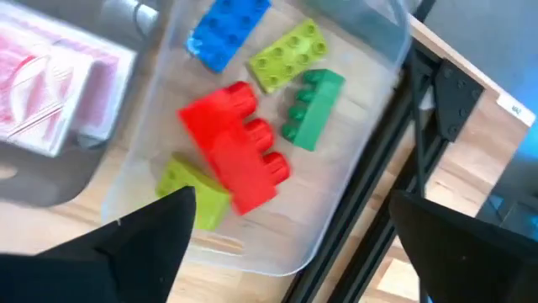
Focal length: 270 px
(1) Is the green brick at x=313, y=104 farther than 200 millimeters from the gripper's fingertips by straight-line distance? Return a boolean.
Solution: false
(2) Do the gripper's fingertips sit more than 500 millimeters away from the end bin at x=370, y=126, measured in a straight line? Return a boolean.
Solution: false
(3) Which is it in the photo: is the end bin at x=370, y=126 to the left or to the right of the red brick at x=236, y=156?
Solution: right
